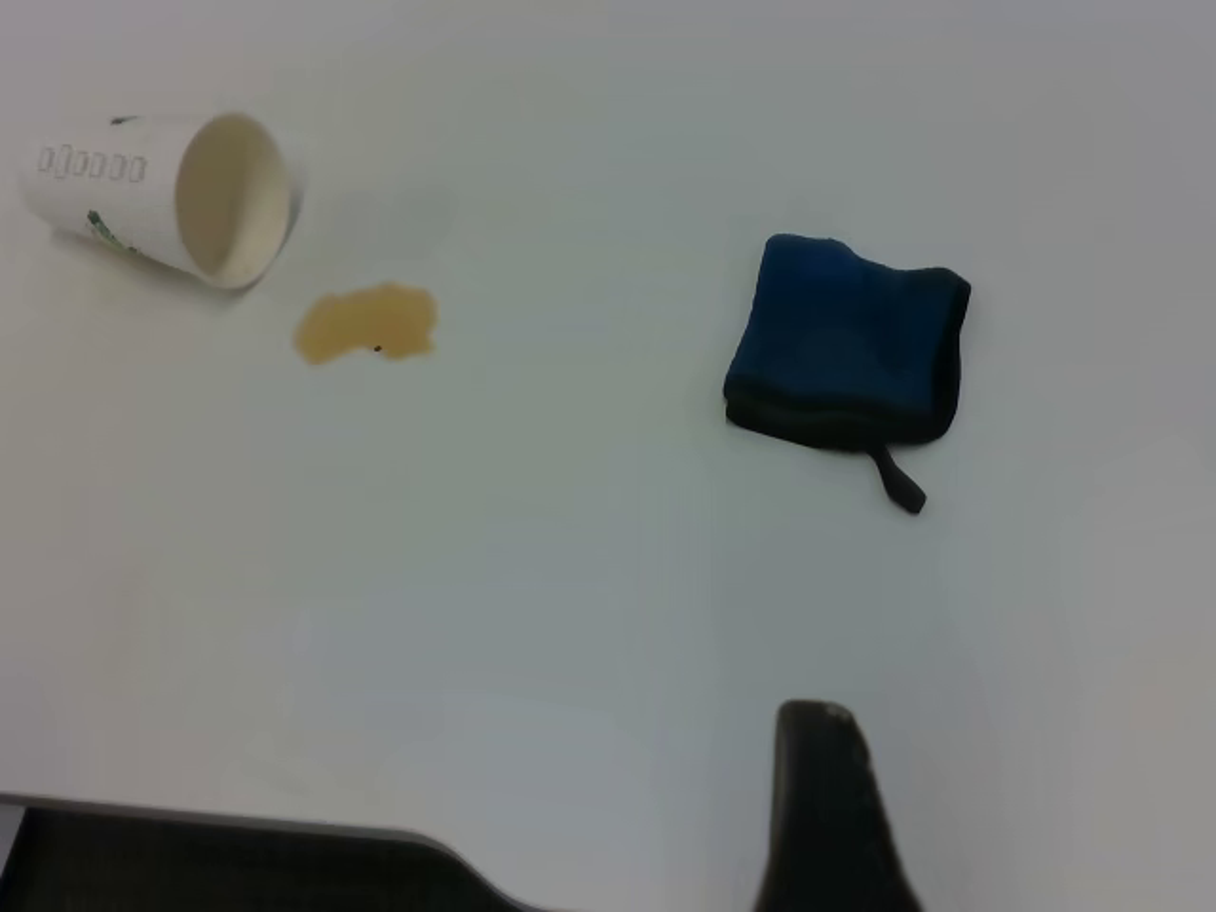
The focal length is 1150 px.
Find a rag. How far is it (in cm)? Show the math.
Location: (846, 341)
Opposite edges: (744, 335), (956, 399)
Span in pixels = sqrt((956 - 744)^2 + (399 - 335)^2) = 221 px
True span: about 10.3 cm
Depth = focal length * true span / span in pixels = 1150 * 10.3 / 221 = 53.6 cm
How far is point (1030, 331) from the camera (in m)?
0.57
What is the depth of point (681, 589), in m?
0.51
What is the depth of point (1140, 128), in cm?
64.5
